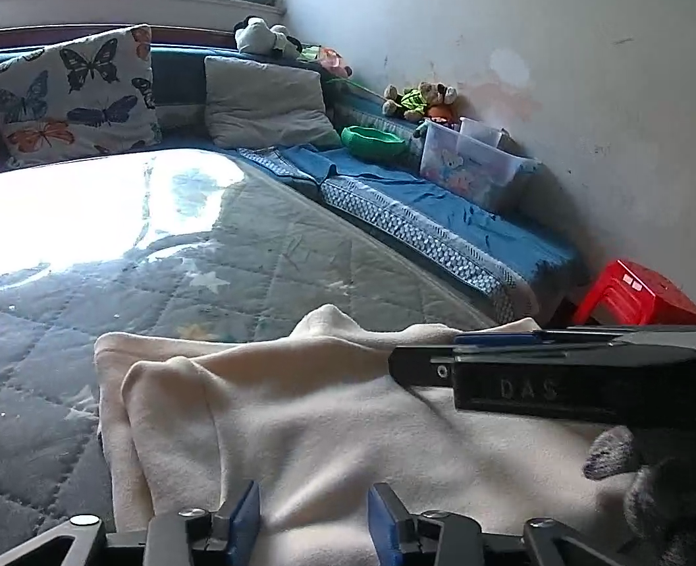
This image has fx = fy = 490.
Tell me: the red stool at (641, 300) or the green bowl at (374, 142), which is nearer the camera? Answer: The red stool
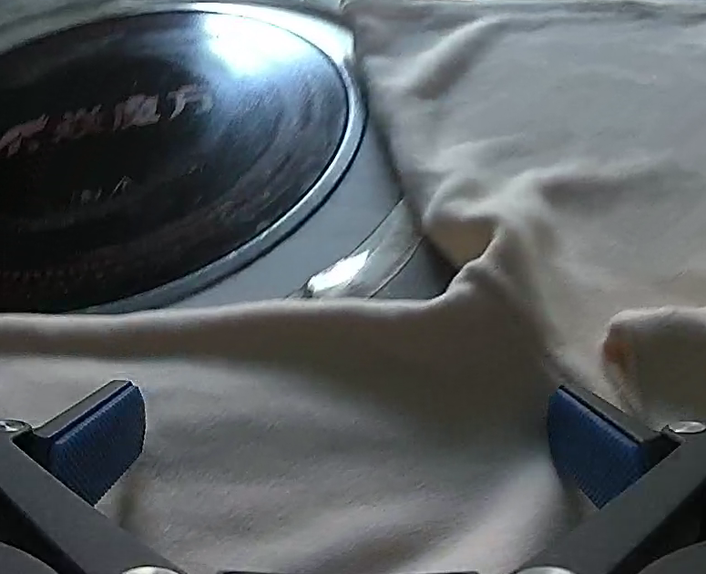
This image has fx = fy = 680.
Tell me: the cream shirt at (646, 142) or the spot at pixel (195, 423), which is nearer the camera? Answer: The spot at pixel (195, 423)
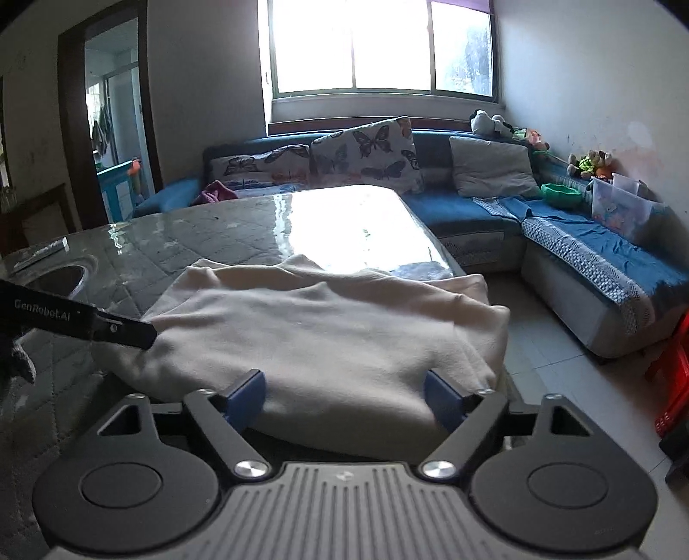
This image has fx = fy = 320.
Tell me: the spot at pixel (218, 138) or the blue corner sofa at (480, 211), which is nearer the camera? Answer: The blue corner sofa at (480, 211)
